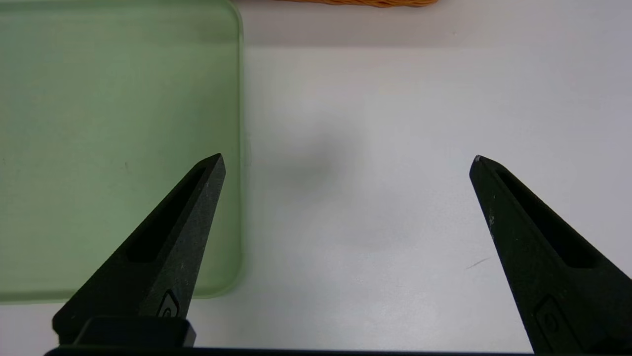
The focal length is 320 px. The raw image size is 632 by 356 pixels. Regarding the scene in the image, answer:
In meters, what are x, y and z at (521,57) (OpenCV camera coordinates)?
(0.188, -0.114, 0.295)

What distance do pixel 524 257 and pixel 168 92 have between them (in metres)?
0.302

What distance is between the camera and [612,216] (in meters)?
0.276

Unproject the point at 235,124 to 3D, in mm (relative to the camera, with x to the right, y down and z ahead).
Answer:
(-75, -50, 289)

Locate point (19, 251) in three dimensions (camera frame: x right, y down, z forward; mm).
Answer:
(-261, 62, 278)

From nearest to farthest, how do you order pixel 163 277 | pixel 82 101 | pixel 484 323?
pixel 163 277 < pixel 484 323 < pixel 82 101

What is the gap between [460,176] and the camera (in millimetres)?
283

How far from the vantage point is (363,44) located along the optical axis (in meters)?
0.298

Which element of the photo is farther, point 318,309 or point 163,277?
point 318,309

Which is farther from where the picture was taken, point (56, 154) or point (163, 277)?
point (56, 154)

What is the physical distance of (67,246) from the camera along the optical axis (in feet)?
0.911

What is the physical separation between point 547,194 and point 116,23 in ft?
1.396

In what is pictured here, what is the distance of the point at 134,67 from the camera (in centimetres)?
29.6

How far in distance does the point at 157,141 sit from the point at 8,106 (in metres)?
0.143

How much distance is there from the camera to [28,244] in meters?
0.278

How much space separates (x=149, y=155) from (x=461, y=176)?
10.99 inches

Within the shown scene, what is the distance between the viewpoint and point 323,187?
283 mm

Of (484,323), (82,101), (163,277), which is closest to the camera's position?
(163,277)

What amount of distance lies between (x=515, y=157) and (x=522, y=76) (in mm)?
77

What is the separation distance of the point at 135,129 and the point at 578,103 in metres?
0.404

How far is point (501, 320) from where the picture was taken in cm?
26.8

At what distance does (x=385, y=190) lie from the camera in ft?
0.926
